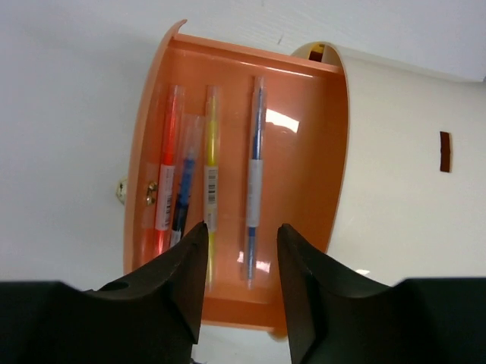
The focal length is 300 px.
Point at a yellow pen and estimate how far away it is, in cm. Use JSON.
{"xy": [211, 138], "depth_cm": 20.2}
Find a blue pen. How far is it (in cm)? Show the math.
Pixel: (255, 166)
Edges: (249, 287), (260, 77)
Apparent size = sqrt((260 - 249)**2 + (287 - 77)**2) = 210 px
True size ~ 15.5 cm
Depth = focal length * true size / apparent size = 300 * 15.5 / 210 = 22.1 cm
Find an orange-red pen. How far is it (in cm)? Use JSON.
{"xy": [176, 92], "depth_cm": 19.5}
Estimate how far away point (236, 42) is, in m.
0.353
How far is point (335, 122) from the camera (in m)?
0.199
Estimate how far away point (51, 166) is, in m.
0.372
